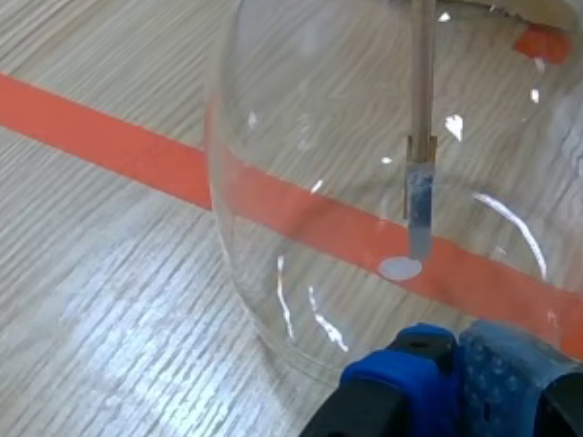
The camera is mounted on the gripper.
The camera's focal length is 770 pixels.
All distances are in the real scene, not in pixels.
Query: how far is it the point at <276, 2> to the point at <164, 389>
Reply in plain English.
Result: The vector from the point at <276, 2> to the point at <164, 389> has a length of 0.10 meters.
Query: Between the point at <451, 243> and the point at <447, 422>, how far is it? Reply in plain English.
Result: The distance of the point at <447, 422> from the point at <451, 243> is about 0.10 meters.
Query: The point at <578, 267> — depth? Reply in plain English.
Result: Along the camera's viewing axis, the point at <578, 267> is 0.20 meters out.
